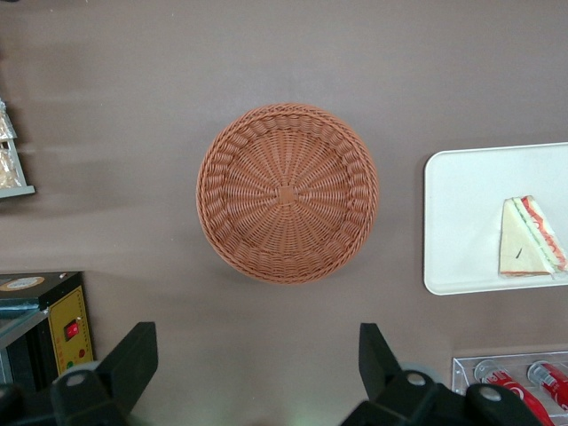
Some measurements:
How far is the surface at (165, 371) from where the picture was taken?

Around 66.7 centimeters.

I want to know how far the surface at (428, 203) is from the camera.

Around 61.8 centimeters.

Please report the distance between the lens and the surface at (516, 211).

Around 60.1 centimeters.

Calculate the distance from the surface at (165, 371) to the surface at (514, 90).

Around 81.7 centimeters.

